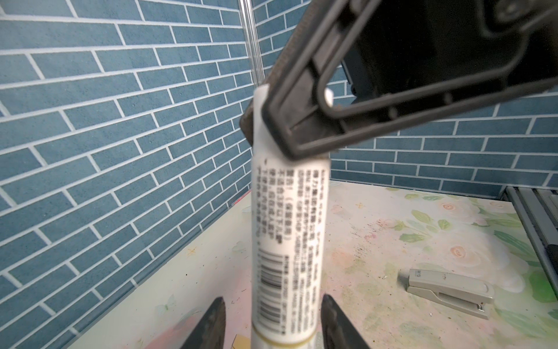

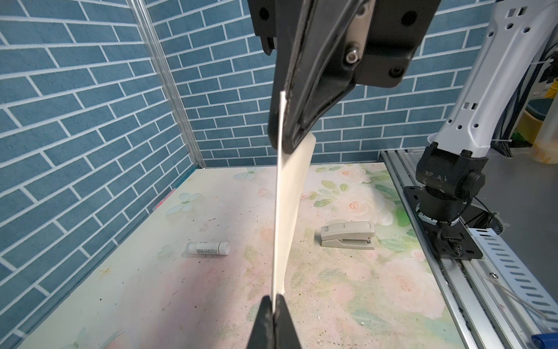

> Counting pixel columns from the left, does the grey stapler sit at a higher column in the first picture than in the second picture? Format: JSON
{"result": "yes"}
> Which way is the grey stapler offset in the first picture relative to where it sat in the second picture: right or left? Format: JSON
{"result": "right"}
